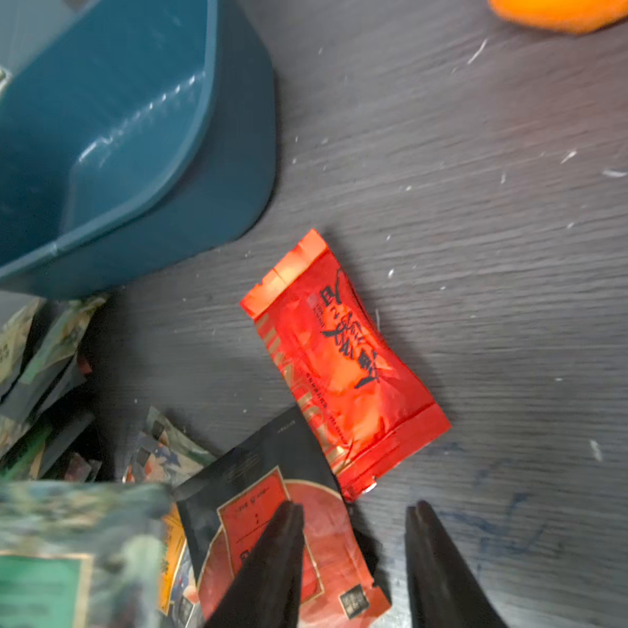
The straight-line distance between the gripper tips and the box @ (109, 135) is 35 cm.
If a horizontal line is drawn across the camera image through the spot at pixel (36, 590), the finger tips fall above it.
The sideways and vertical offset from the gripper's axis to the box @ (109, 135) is 22 cm left and 8 cm up.
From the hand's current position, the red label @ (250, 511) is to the left.
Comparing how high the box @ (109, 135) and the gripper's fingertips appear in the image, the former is higher.
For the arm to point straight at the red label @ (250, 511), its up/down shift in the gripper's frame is 5 cm down.
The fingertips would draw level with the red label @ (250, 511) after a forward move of 4 cm.
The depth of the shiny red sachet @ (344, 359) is 15 cm.
